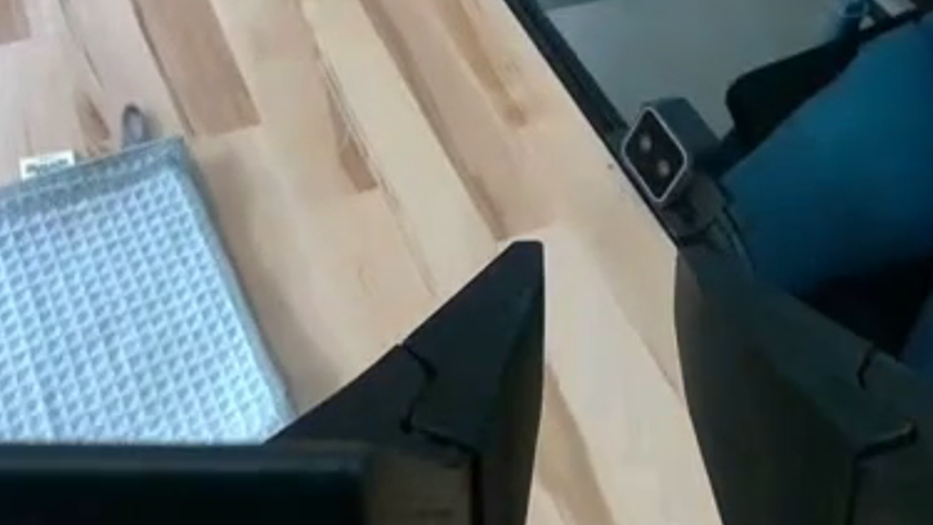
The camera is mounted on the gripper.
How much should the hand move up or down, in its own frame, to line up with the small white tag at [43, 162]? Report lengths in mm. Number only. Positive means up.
-97
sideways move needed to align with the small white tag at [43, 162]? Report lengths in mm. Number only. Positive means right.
-283
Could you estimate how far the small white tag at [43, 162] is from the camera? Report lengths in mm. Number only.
435
